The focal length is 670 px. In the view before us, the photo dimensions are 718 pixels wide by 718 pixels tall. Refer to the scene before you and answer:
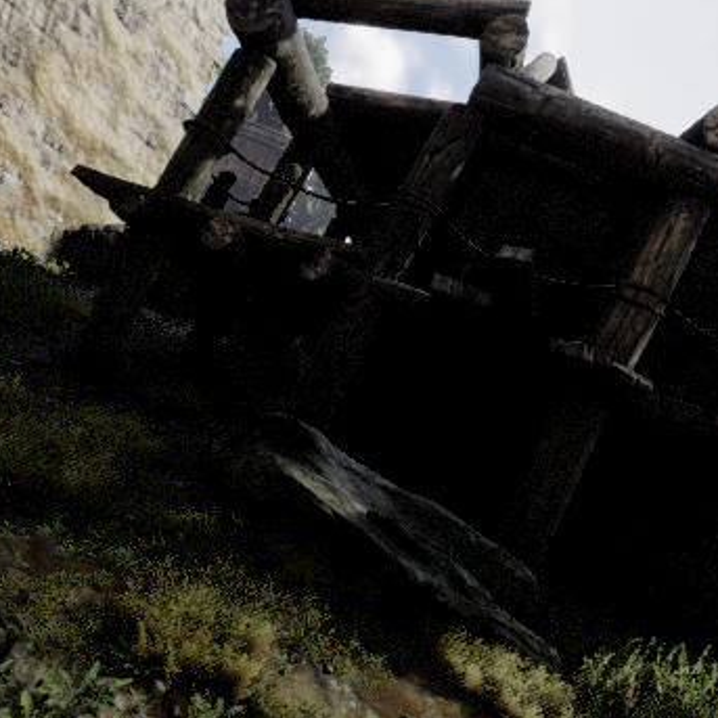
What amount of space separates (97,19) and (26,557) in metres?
13.0

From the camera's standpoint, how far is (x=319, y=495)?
469 centimetres

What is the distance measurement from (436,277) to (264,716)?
3560 mm

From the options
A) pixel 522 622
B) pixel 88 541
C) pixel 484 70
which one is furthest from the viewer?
pixel 484 70

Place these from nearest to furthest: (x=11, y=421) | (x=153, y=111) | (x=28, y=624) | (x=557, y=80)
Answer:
(x=28, y=624), (x=11, y=421), (x=557, y=80), (x=153, y=111)

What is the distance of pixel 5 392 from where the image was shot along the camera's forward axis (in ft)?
16.9

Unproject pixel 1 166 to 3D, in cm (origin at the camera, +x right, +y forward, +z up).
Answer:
(-634, 1251, 334)

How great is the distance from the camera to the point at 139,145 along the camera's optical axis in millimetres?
15130

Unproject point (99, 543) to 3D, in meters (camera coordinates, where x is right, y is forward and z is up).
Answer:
(-1.37, 3.52, -0.99)

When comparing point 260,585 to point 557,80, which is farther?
point 557,80

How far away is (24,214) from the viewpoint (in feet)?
43.0

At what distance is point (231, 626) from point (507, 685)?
5.69 feet

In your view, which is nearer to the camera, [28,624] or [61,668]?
[61,668]

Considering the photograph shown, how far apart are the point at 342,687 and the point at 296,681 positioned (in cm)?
29

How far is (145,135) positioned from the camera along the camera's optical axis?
1521cm

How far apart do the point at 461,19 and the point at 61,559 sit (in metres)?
6.18

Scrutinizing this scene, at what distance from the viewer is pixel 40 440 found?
4.20 metres

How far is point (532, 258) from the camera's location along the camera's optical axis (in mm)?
5387

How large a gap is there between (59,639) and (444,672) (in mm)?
2385

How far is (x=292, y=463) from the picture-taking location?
16.3ft

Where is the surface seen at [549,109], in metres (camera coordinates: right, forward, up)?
(1.78, 6.39, 2.27)

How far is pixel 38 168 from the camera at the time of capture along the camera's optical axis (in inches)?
518
